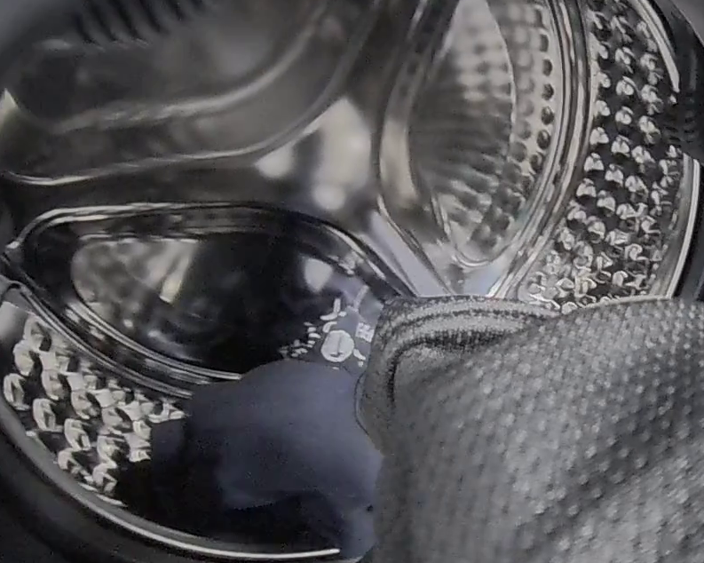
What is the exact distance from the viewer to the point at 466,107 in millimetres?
369

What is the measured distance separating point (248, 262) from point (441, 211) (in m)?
0.17

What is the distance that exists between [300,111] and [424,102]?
0.333ft

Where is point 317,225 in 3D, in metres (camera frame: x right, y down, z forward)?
(-0.028, -0.044, 0.379)

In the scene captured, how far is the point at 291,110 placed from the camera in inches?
12.68

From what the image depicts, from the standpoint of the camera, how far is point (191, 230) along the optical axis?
37.0 cm

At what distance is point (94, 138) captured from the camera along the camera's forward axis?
0.32 metres

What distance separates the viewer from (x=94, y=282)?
0.37 m

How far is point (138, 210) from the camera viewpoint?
34.9 centimetres

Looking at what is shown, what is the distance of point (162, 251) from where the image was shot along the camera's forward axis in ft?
1.22

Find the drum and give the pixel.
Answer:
[498, 111]

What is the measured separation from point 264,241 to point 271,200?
1.45 inches

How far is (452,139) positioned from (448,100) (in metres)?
0.04

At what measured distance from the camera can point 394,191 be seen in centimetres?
37.7

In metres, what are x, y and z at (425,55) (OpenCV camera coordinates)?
(0.050, -0.175, 0.333)
